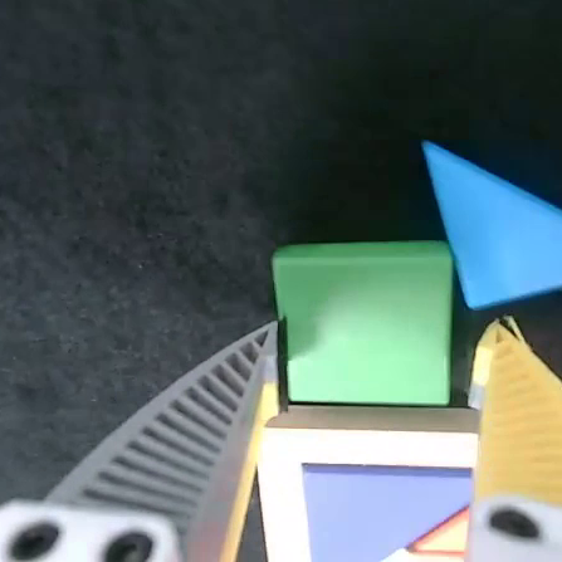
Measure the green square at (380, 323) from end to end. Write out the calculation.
True span ≈ 3.3 cm
Edges: (286, 323), (450, 323)
Apparent span = 450 - 286 = 164 px
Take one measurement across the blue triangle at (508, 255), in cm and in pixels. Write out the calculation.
True span ≈ 2.4 cm
Edges: (482, 307), (539, 197)
Apparent span = √((539 - 482)² + (307 - 197)²) = 124 px
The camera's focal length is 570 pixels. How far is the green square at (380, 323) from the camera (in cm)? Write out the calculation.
Distance from the camera = focal length · true span / apparent span = 570 · 3.3 / 164 = 11.5 cm
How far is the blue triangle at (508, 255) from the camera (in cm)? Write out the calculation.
Distance from the camera = focal length · true span / apparent span = 570 · 2.4 / 124 = 11.0 cm
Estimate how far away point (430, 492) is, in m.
0.133
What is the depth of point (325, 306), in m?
0.114
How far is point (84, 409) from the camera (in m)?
0.147
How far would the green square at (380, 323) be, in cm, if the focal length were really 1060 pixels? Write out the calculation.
Distance from the camera = focal length · true span / apparent span = 1060 · 3.3 / 164 = 21.3 cm
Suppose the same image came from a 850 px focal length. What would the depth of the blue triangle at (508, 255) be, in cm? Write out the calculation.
Distance from the camera = focal length · true span / apparent span = 850 · 2.4 / 124 = 16.5 cm
